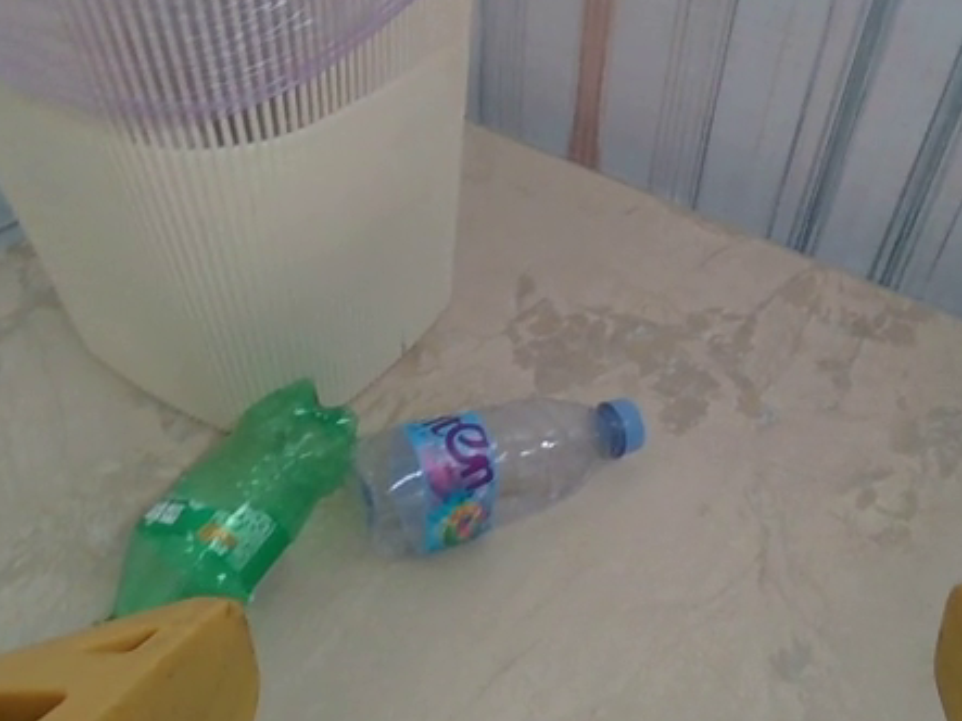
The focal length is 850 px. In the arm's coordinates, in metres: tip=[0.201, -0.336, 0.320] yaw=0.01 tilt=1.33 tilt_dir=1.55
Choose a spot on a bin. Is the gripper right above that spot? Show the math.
Bin: pixel (207, 79)
Spot straight below the gripper: below the image
Offset right in the image ≈ -0.142 m
Offset up in the image ≈ 0.258 m
Image right, in the arm's axes = (cos(yaw), sin(yaw)) = (cos(0.01), sin(0.01)) = (1.000, 0.010)
Image up, in the arm's axes = (-sin(yaw), cos(yaw)) = (-0.010, 1.000)
Move = offset right · image right + offset up · image up = -0.142 · (1.000, 0.010) + 0.258 · (-0.010, 1.000) = (-0.145, 0.257) m
New position = tip + move = (0.201, -0.336) + (-0.145, 0.257) = (0.056, -0.079) m
Distance to move = √((-0.145)² + 0.257²) = 0.295 m
Lined up (within 0.02 m)? 0.295 ≥ 0.02, so no
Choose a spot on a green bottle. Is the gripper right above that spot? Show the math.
Green bottle: pixel (239, 502)
Spot straight below the gripper: below the image
Offset right in the image ≈ -0.139 m
Offset up in the image ≈ 0.193 m
Image right, in the arm's axes = (cos(yaw), sin(yaw)) = (cos(0.01), sin(0.01)) = (1.000, 0.010)
Image up, in the arm's axes = (-sin(yaw), cos(yaw)) = (-0.010, 1.000)
Move = offset right · image right + offset up · image up = -0.139 · (1.000, 0.010) + 0.193 · (-0.010, 1.000) = (-0.141, 0.192) m
New position = tip + move = (0.201, -0.336) + (-0.141, 0.192) = (0.060, -0.144) m
Distance to move = √((-0.141)² + 0.192²) = 0.238 m
Lined up (within 0.02 m)? 0.238 ≥ 0.02, so no
